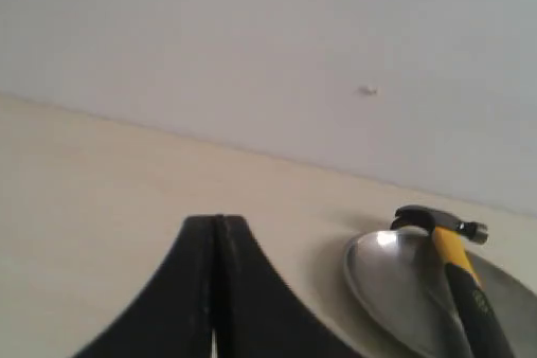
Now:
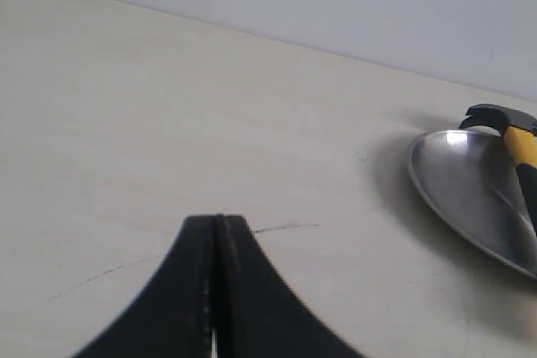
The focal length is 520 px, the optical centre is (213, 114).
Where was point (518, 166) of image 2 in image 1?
[445, 266]
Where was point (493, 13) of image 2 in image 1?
[412, 119]
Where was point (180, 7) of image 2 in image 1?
[125, 115]
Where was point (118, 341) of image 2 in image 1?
on the gripper
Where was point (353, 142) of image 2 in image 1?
[291, 245]
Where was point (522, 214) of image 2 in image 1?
[453, 314]
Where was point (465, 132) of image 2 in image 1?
[395, 233]
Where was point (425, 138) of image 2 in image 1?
[359, 239]
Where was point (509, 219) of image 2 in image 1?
[441, 320]
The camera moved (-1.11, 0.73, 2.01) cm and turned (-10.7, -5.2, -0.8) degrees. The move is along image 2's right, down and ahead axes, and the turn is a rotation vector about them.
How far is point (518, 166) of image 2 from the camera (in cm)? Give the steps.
Same point in image 1: (445, 266)
Lens distortion: small
With the camera's turn undone = (445, 266) rotated by (10.7, 5.2, 0.8) degrees = (493, 173)
Shift in x = 493 − 518 = -25 px
Pixels from centre = 493 − 213 = 280 px
Depth = (focal length × move right − pixels from centre × move ahead) / shift = (520 × (-1.11) − 280 × 2.01) / (-25) = (-577.2 − 562.8) / (-25) = -1140 / (-25) = 45.6 cm
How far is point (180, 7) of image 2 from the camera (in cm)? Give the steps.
Same point in image 1: (125, 115)
Lens distortion: small
With the camera's turn undone = (125, 115) rotated by (10.7, 5.2, 0.8) degrees = (173, 16)
Shift in y = 16 − 7 = 9 px, too small to triangulate
Estimated depth ≈ 69.2 cm
